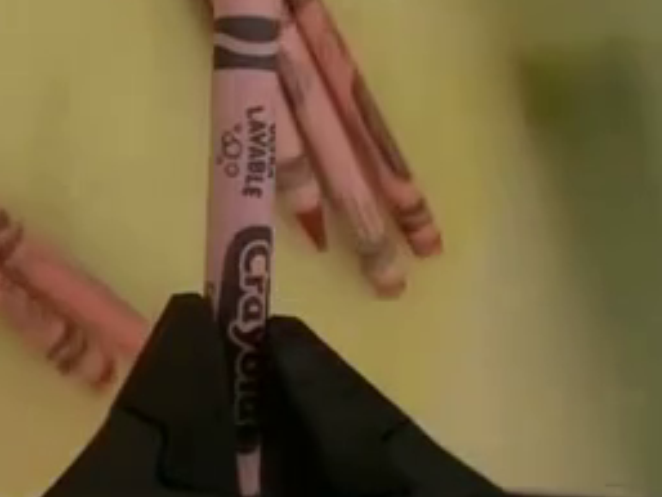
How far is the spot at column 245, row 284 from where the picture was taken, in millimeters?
roughly 101 millimeters
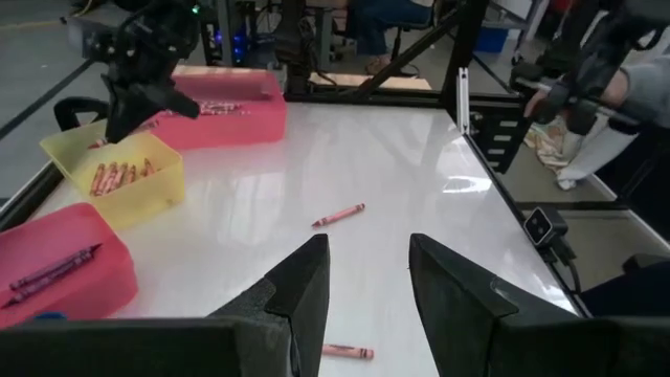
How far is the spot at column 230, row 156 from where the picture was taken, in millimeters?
roughly 598 millimeters
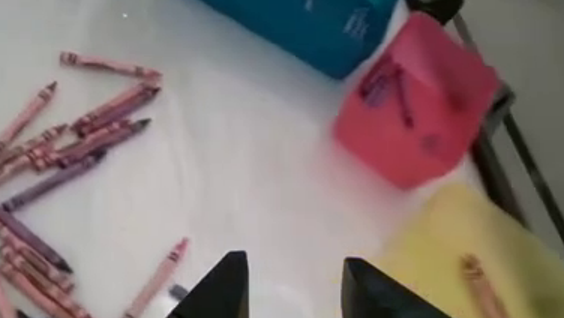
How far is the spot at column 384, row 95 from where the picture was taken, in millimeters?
roughly 590 millimeters
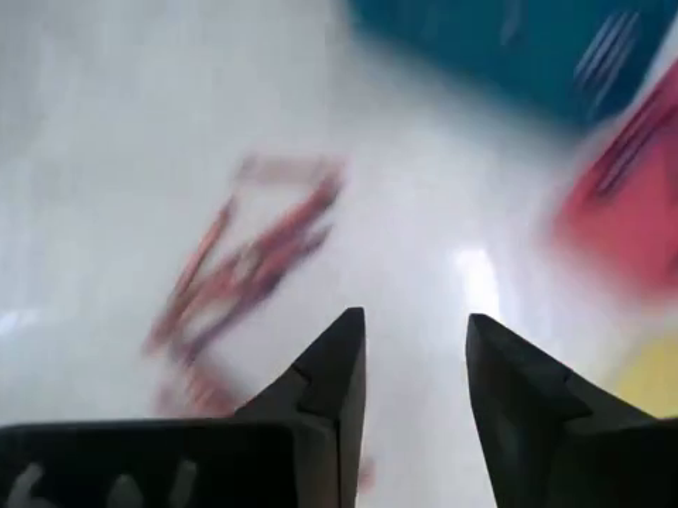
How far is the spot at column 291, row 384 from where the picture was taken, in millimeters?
roughly 70 millimeters
